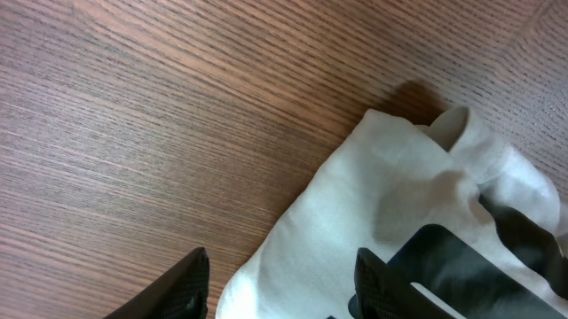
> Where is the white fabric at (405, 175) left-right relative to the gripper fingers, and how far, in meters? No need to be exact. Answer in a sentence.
I need to move sideways to line up with the white fabric at (405, 175), and the move is 0.05 m to the right.
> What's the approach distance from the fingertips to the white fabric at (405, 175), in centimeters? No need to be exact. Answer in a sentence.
Along the tool axis, the white fabric at (405, 175) sits beyond the tool tip by 3 cm.
